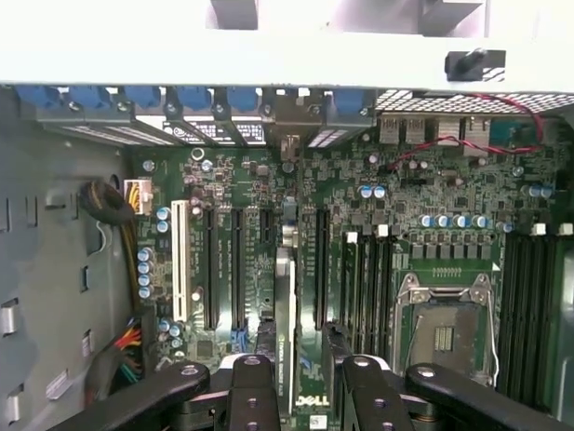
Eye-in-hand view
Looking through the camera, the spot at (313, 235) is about 27 cm away.
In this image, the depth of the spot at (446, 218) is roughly 26 cm.
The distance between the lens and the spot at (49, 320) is 18 cm.
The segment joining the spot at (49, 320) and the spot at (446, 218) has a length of 25 cm.
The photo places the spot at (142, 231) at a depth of 27 cm.
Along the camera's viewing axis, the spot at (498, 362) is 28 cm out.
